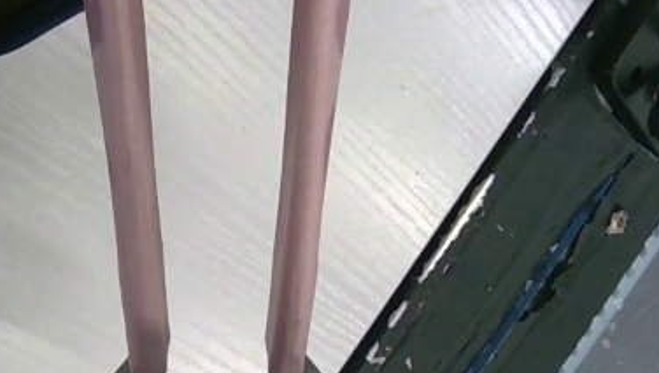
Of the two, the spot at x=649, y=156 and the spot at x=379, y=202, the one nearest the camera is the spot at x=379, y=202.
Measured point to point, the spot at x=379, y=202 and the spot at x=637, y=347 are two hundred two millimetres apart.
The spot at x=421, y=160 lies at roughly two hundred sixty-five millimetres from the camera.
